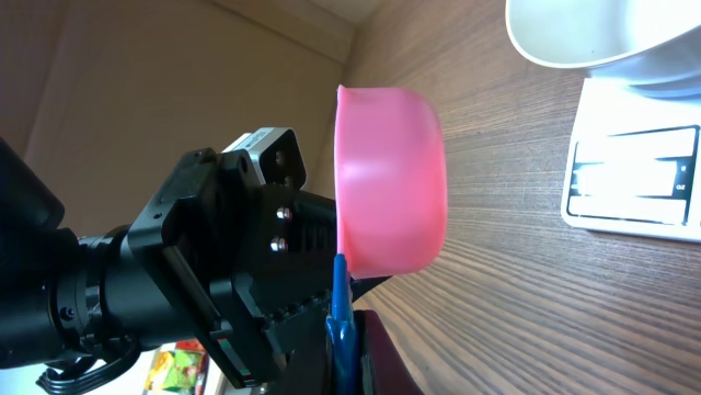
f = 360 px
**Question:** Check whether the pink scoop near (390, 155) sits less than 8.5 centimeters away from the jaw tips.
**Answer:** yes

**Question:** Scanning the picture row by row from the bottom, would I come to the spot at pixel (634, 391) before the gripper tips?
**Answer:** yes

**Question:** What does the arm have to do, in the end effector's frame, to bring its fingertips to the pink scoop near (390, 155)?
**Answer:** right: 1.3 centimeters, up: 3.7 centimeters and forward: 3.3 centimeters

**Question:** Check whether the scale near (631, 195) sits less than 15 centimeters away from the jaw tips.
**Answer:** no

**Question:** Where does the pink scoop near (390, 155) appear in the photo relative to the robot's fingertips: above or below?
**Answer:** above

